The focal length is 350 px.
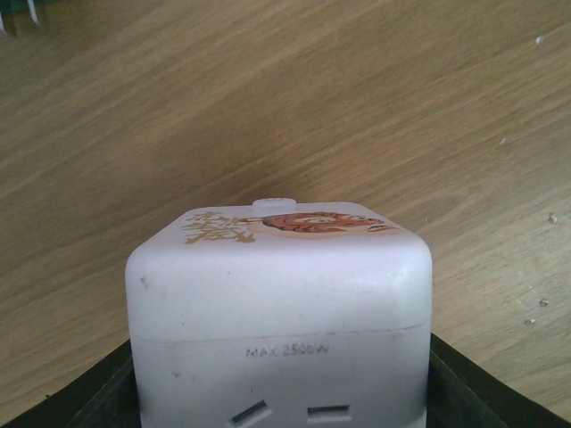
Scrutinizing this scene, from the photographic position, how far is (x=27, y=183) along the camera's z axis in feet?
0.48

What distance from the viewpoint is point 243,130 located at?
0.452ft

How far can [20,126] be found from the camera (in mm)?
143

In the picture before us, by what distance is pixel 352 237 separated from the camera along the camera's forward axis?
0.06 meters

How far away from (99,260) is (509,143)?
17.1cm

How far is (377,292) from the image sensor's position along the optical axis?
57 millimetres

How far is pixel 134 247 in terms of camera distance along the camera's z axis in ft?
0.47

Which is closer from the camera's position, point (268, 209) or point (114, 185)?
point (268, 209)

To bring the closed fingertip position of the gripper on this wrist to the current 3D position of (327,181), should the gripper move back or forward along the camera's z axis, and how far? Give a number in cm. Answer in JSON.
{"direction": "forward", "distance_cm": 4.2}

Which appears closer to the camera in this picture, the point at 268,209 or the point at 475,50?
the point at 268,209

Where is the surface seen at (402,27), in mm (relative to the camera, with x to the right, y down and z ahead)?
(45, -72, 131)

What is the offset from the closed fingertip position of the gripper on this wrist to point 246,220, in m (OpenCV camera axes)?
(-0.009, -0.034, -0.015)

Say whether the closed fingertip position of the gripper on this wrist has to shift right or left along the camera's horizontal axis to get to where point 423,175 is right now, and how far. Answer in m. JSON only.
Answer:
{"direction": "right", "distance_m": 0.053}

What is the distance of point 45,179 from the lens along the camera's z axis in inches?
5.69

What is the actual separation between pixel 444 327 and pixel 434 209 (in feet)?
0.16

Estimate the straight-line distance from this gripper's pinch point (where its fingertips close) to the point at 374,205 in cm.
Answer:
6.6

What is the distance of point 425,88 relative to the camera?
0.434ft

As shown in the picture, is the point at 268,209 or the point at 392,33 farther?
the point at 392,33

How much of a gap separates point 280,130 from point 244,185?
0.085 ft

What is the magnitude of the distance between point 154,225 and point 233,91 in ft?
0.20

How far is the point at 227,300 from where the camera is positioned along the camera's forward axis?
5.7cm

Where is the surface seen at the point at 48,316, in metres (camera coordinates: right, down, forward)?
(-0.102, 0.043, 0.150)

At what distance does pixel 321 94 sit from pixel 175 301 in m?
0.10

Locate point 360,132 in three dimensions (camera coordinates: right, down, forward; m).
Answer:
(0.030, -0.033, 0.135)

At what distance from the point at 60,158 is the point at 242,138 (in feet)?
0.25
